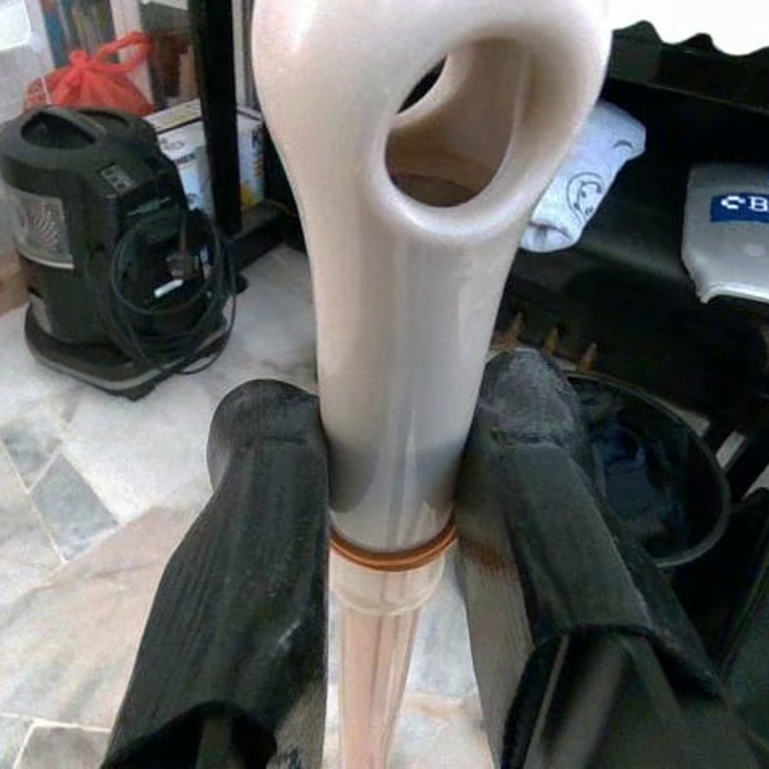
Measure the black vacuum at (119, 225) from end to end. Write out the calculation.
True size ≈ 46.3 cm
Opposite edges: (101, 109), (145, 393)
Apparent size = √((145 - 101)² + (393 - 109)²) = 287 px
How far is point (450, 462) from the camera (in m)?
0.091
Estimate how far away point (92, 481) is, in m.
1.009
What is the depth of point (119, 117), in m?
1.038
